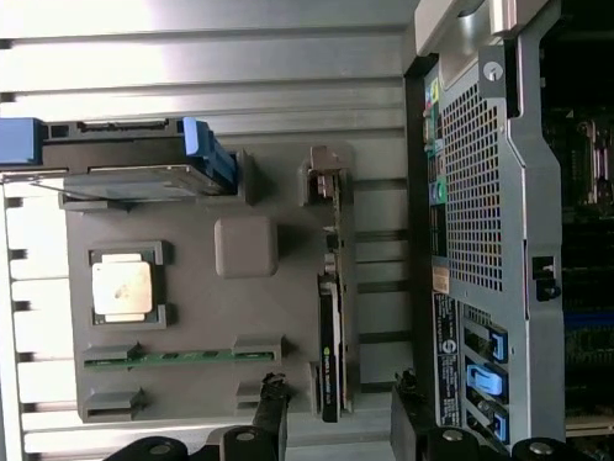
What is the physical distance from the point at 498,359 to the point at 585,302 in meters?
0.17

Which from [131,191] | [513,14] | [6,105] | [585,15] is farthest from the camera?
[6,105]

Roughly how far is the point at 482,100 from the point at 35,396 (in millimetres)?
383

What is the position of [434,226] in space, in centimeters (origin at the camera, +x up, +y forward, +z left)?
(0.3, 34.8, -9.2)

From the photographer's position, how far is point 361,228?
37.8cm

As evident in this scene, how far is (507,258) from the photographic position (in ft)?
0.75

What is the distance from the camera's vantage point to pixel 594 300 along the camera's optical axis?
0.36 metres

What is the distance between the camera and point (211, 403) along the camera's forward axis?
1.212 feet

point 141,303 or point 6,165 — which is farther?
point 141,303

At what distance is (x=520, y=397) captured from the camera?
21.7 cm

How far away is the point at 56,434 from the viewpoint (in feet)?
1.23

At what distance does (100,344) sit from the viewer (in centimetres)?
36.6

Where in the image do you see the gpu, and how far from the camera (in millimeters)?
(331, 318), 296 millimeters

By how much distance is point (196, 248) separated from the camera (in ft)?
1.21

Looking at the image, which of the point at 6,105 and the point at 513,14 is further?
the point at 6,105

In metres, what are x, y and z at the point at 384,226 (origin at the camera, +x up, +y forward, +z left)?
(0.003, 0.378, -0.060)

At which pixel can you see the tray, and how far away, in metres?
(196, 313), 0.369 metres

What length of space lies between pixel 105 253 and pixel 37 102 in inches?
5.14

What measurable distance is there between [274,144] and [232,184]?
0.06 meters
